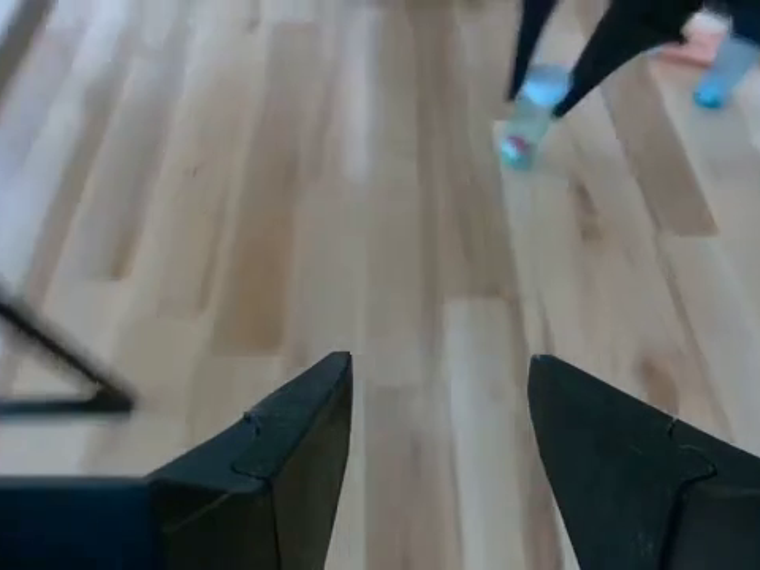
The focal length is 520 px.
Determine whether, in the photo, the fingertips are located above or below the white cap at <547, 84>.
Below

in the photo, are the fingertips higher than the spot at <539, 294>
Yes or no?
No

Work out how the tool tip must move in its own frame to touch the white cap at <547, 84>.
7.0 centimetres to the right, 6.6 centimetres up and 21.6 centimetres forward

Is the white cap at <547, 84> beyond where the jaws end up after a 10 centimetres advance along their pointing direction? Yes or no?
Yes

